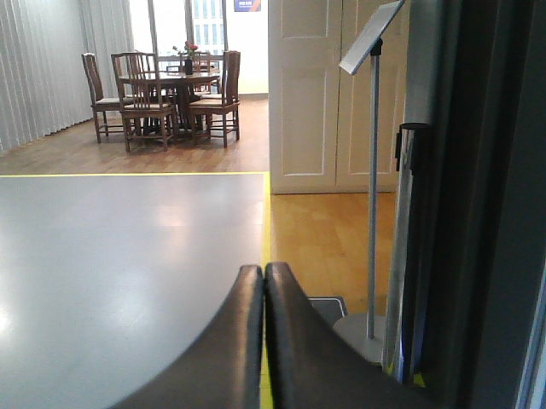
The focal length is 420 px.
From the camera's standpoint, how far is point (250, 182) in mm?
3273

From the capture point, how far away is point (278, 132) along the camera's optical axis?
10.176ft

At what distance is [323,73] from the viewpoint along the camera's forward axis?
2.916 metres

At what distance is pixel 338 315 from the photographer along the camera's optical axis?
1.704 meters

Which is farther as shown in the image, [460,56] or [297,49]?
[297,49]

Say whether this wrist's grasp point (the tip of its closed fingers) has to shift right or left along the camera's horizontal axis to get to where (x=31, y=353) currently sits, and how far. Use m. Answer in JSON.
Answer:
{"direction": "left", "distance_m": 0.817}

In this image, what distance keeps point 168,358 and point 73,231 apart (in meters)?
1.361

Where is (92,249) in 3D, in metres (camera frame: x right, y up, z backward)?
(-0.909, -0.343, -2.289)

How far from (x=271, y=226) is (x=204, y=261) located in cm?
62.4

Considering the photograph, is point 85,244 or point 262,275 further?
point 85,244

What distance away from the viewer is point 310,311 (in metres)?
0.089

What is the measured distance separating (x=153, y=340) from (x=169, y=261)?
0.598 m

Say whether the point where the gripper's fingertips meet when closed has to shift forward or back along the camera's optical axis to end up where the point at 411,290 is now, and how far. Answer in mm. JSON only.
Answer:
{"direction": "forward", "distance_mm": 909}

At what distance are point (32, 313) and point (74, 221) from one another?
3.308ft

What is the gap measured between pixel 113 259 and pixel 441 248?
5.407 ft

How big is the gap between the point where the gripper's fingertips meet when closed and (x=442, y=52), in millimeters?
1004

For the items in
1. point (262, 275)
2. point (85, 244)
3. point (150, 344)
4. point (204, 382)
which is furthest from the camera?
point (85, 244)

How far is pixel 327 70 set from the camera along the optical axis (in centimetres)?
290.7

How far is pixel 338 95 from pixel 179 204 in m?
1.338

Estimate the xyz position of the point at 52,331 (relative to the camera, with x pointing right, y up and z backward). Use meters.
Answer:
(-0.798, -0.560, -1.630)

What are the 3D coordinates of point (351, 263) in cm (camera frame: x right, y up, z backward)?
(45.3, -39.4, -212.6)

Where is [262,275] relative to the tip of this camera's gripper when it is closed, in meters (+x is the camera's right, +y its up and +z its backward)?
(0.000, 0.006, 0.009)

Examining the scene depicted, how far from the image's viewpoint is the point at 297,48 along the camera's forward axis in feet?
9.437

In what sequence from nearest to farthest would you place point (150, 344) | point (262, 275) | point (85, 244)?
1. point (262, 275)
2. point (150, 344)
3. point (85, 244)

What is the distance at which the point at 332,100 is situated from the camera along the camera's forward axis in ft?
9.761

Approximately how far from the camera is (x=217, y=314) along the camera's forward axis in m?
0.087

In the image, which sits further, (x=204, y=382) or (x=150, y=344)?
(x=150, y=344)
